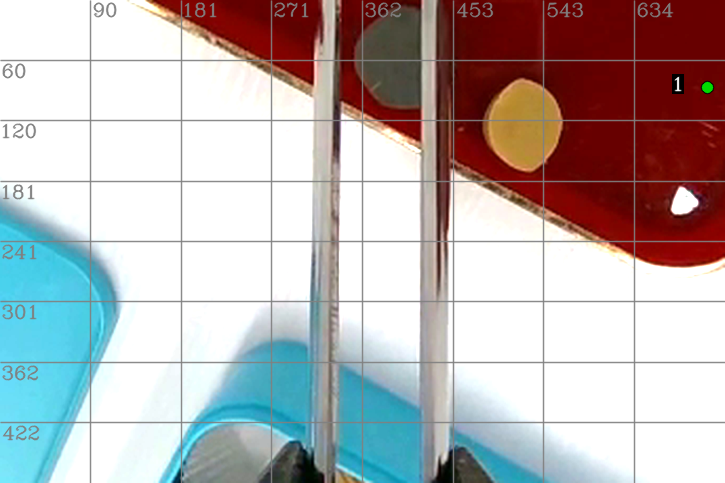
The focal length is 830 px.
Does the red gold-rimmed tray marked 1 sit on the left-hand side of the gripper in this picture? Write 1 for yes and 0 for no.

0

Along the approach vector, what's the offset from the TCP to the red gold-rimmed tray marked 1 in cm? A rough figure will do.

About 14 centimetres

